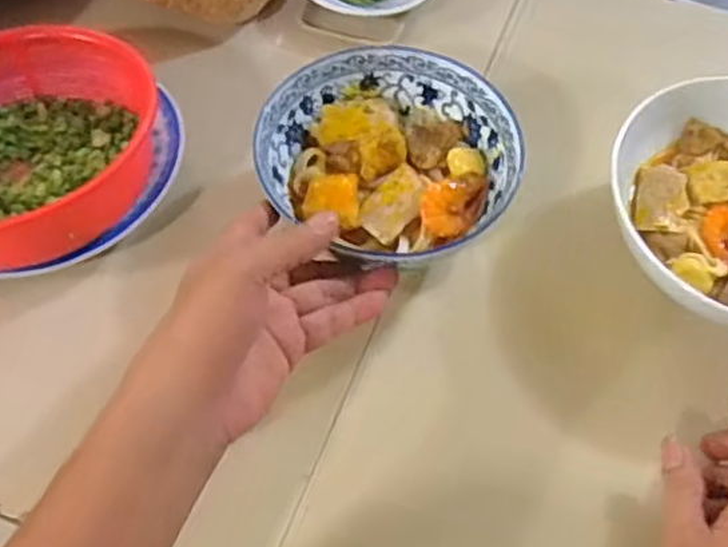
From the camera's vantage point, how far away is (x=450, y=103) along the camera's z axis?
56.6 cm

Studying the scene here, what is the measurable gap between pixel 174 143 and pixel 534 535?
1.180 feet

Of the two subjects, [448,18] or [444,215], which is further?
[448,18]

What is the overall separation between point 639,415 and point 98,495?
1.072ft

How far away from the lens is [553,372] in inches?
20.49

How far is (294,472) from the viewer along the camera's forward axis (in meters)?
0.489

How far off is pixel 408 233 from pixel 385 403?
109 mm

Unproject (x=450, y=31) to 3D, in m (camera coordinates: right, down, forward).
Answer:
(0.074, -0.204, 0.666)

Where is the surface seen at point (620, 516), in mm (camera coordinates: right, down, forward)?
(153, 145, 476)

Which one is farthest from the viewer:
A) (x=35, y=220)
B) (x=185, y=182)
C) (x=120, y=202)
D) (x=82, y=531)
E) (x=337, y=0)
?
(x=337, y=0)

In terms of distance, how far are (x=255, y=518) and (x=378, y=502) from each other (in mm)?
72

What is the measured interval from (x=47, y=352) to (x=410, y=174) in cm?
26.7

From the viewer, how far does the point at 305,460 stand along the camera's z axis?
493 mm

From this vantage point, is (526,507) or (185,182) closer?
(526,507)

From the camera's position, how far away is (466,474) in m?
0.492

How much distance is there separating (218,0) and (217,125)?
10.0 cm

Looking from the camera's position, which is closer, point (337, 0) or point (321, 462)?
point (321, 462)

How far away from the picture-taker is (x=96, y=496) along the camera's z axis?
36.0cm

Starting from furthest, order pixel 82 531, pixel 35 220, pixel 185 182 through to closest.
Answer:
pixel 185 182
pixel 35 220
pixel 82 531

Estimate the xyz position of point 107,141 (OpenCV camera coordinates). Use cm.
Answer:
(-17.7, -9.2, 56.5)

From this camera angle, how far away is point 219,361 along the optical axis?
1.270 ft

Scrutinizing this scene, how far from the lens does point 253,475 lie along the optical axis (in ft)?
1.604

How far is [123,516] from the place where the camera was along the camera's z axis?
36.3 centimetres
